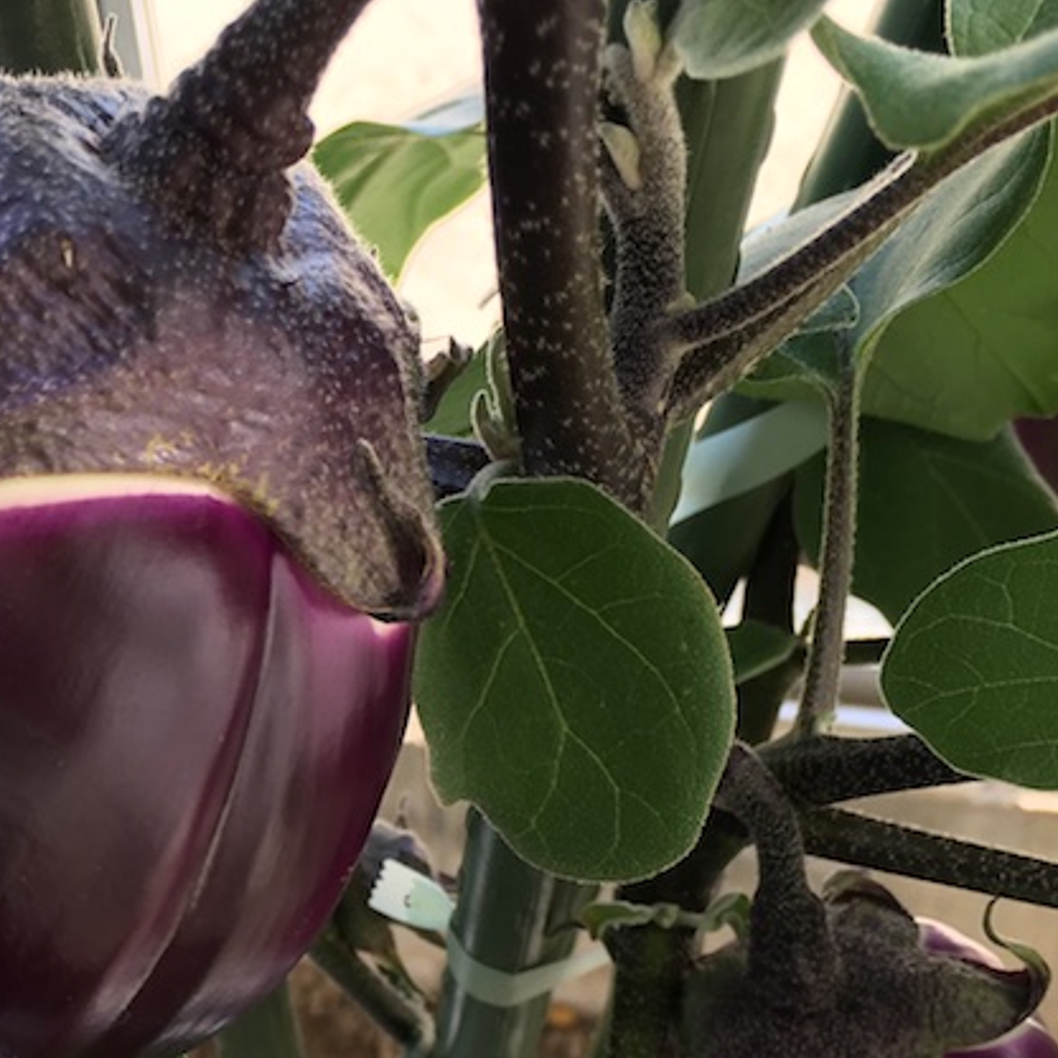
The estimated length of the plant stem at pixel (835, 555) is 6.2 centimeters.
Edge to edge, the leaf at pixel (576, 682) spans 5.0 centimeters.
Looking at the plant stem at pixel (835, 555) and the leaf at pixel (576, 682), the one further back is the plant stem.
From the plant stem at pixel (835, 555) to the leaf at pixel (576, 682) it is 10.6 centimeters.
